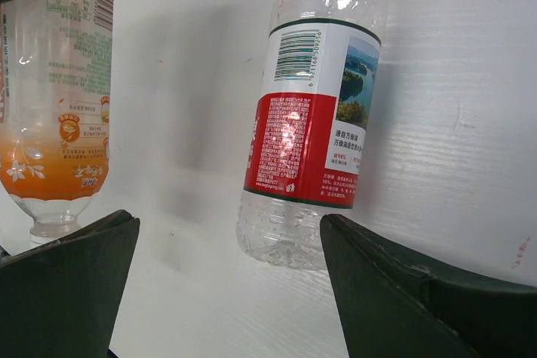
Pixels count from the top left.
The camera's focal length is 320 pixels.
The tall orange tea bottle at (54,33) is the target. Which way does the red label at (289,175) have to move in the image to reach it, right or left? left
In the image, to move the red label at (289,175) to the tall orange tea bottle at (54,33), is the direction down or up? up
